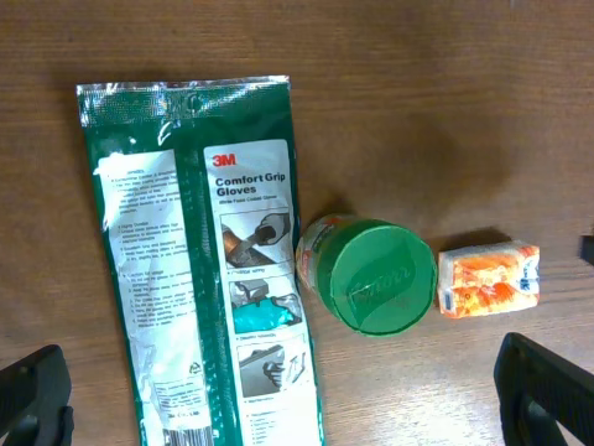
closer to camera: the spot at pixel column 314, row 359 or the spot at pixel column 90, row 135?
It looks like the spot at pixel column 90, row 135 is nearer.

Looking at this photo, what's the depth of the spot at pixel column 293, row 258?
29.0 cm.

The spot at pixel column 583, row 60 — depth?
34.6 cm.

Pick the nearer of the spot at pixel column 141, row 332 and the spot at pixel column 379, row 320.
The spot at pixel column 379, row 320 is nearer the lens.

Estimate how far from the lens the spot at pixel column 240, row 327 is.
28.5 cm.

